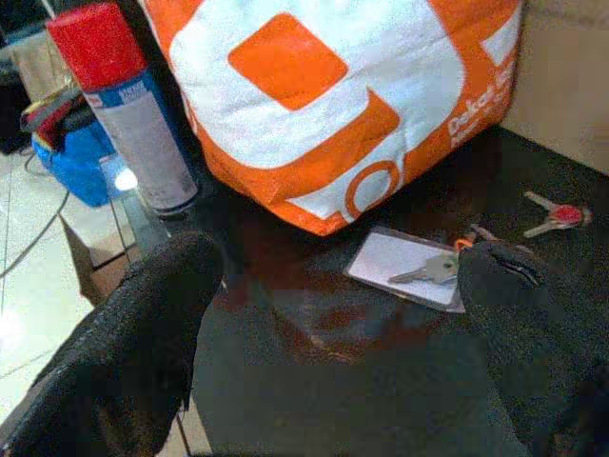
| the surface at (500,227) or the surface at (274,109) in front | The surface at (274,109). |
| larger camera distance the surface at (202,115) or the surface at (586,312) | The surface at (202,115). |
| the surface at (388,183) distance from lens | 331mm. |
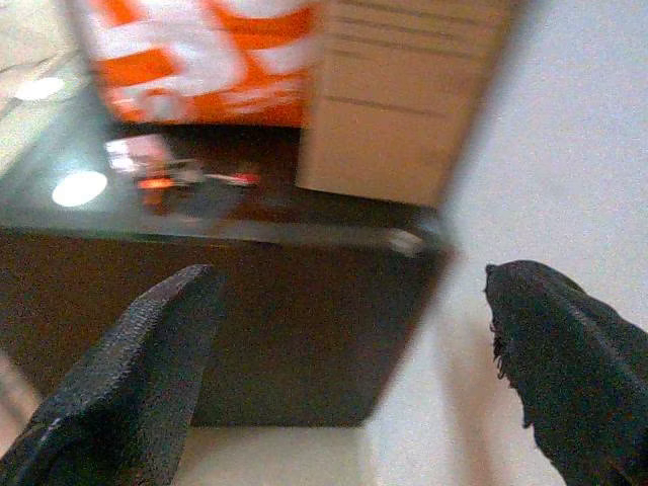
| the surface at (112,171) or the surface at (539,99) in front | The surface at (539,99). |
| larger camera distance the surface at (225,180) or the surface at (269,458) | The surface at (269,458). |
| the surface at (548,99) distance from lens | 327mm. |
